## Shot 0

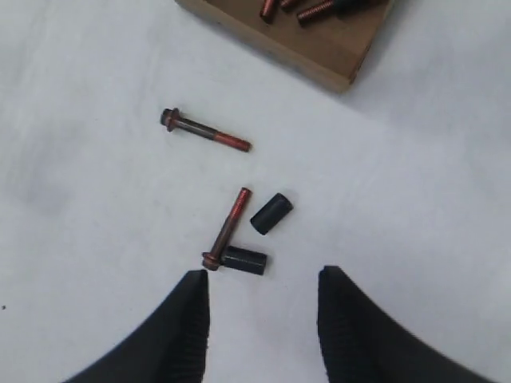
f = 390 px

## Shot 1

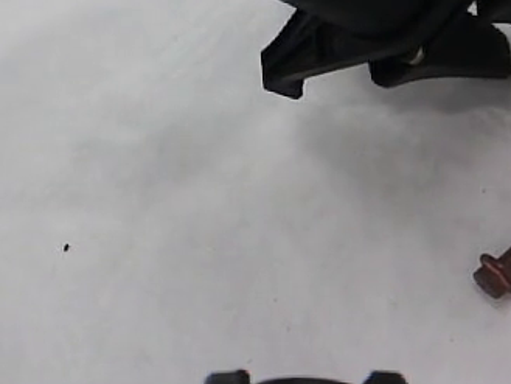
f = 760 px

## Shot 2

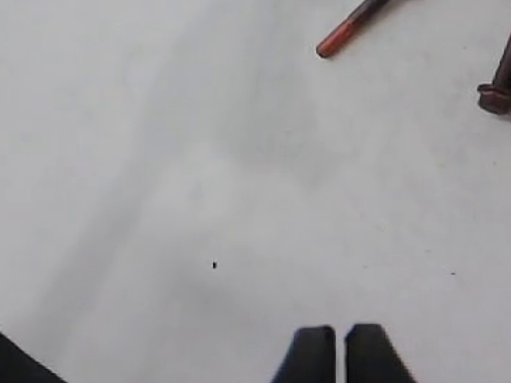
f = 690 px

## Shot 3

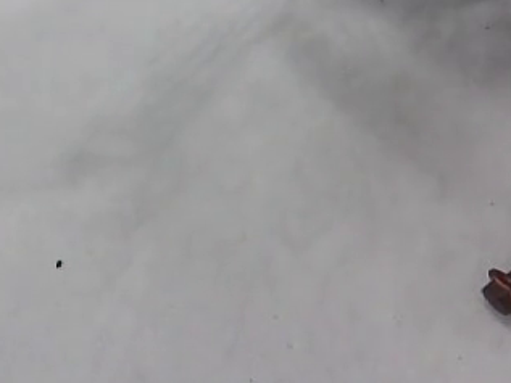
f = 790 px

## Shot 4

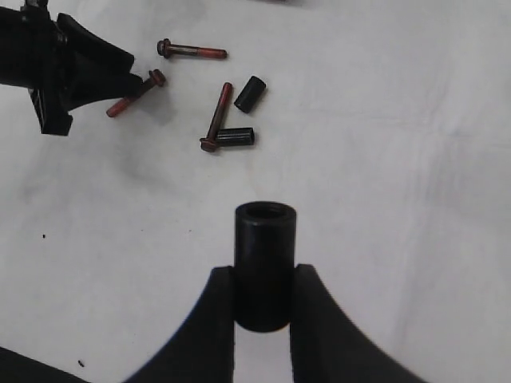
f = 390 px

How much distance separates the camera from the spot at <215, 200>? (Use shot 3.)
36.9cm.
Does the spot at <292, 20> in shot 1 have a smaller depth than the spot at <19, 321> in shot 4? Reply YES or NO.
YES.
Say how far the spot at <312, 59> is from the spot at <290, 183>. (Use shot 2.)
7.8cm.
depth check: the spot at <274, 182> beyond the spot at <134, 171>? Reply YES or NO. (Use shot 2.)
NO.
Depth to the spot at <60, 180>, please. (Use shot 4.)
43.4cm.
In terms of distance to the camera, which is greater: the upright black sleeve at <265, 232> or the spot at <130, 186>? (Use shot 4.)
The spot at <130, 186>.
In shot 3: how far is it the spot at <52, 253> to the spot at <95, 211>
2.9cm.
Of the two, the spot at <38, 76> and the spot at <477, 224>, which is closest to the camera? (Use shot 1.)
The spot at <477, 224>.
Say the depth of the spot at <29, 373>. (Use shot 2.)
55.8cm.
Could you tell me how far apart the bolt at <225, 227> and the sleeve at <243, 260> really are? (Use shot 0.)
2.4cm.
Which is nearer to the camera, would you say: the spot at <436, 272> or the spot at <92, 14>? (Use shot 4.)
The spot at <436, 272>.
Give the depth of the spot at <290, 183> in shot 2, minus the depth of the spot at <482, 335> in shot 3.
10.5cm.
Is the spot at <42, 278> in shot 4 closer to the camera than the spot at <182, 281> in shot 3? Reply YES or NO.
NO.
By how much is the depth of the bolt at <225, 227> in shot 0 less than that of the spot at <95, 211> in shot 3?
13.5cm.
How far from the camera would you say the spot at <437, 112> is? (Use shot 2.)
35.3cm.
